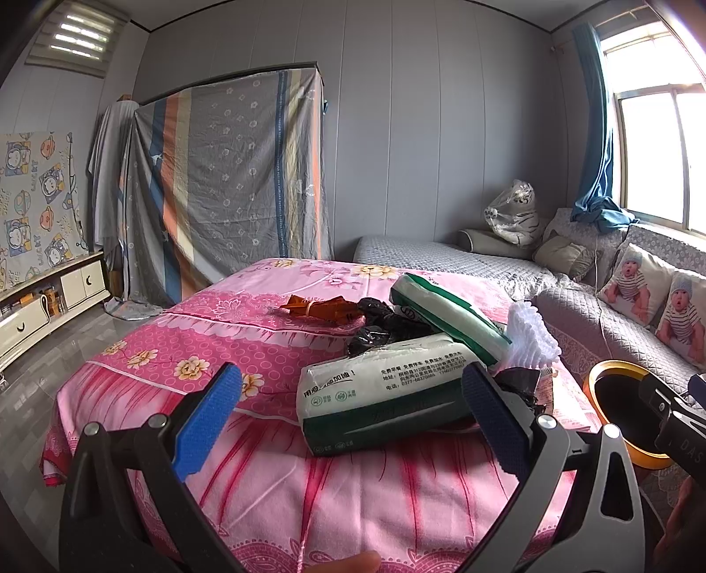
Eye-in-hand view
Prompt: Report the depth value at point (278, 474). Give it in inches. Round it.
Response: About 7 inches.

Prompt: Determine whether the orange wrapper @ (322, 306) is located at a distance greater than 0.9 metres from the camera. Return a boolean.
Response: False

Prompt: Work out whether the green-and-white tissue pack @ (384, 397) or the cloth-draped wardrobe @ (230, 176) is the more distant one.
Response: The cloth-draped wardrobe.

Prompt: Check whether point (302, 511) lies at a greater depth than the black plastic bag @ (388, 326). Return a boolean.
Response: False

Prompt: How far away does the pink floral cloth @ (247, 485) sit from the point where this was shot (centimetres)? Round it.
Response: About 16 centimetres.

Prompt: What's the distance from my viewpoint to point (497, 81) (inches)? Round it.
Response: About 63 inches.

